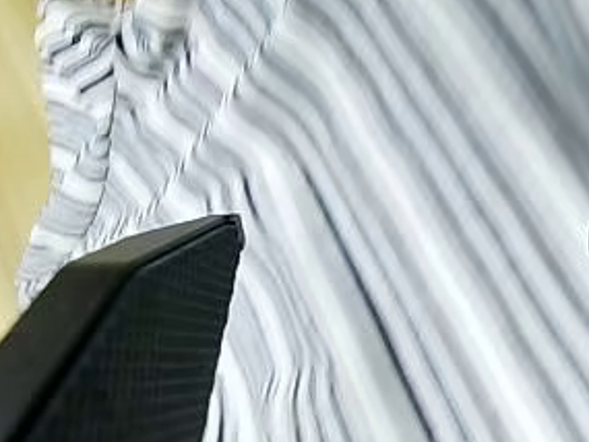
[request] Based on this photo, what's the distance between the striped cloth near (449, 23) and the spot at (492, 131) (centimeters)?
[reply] about 2.8 centimeters
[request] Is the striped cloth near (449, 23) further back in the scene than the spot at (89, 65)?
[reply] no
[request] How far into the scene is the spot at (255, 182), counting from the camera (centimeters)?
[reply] about 21.0 centimeters
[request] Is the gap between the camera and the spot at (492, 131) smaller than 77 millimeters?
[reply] no
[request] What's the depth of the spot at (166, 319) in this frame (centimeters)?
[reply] about 7.9 centimeters
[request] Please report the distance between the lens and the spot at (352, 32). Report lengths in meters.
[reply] about 0.168 meters
